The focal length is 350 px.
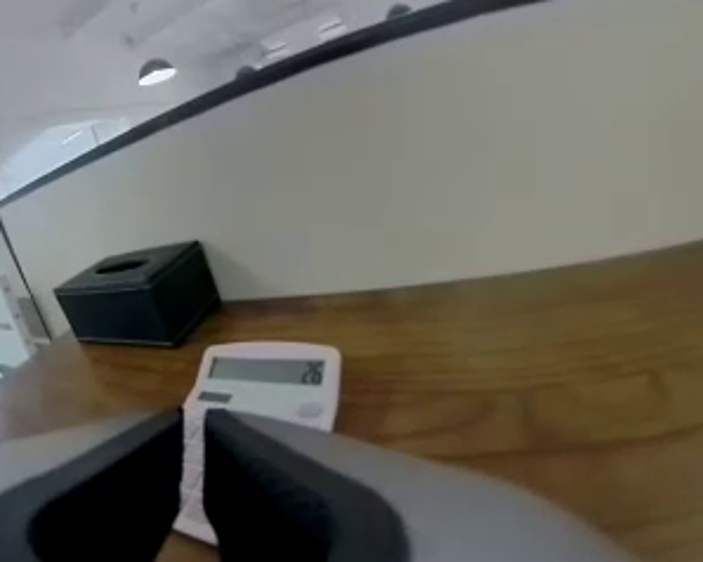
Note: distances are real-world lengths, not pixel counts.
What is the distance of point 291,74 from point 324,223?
166mm

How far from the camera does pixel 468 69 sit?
12.38 inches

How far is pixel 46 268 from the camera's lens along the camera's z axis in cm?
54.0

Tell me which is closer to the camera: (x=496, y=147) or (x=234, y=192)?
(x=496, y=147)

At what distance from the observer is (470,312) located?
0.36 m

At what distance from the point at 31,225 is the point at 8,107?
173.22 inches

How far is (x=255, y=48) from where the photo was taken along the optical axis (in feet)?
14.42

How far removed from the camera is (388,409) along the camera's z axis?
273 mm

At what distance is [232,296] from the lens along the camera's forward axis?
477 mm

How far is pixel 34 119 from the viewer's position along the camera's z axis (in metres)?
2.94

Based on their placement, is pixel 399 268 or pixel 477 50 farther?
pixel 399 268

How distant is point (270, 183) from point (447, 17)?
249mm

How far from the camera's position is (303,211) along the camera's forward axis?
40.4 cm

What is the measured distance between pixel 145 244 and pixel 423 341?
397 mm

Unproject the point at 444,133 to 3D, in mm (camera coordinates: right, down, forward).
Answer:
(96, -137, 345)

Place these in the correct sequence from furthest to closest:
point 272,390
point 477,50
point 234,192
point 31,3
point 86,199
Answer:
point 31,3 → point 86,199 → point 234,192 → point 477,50 → point 272,390

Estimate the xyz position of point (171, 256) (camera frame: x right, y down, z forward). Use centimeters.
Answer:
(-21.4, -2.7, 39.3)

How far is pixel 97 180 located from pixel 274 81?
32.2 centimetres

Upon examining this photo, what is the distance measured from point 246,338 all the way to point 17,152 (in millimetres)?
5787

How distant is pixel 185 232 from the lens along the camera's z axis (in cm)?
44.1

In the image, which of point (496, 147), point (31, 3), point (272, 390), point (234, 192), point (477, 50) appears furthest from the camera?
point (31, 3)

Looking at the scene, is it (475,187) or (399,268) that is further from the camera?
(399,268)

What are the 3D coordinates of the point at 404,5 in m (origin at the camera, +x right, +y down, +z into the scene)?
(0.944, -3.366, 3.989)
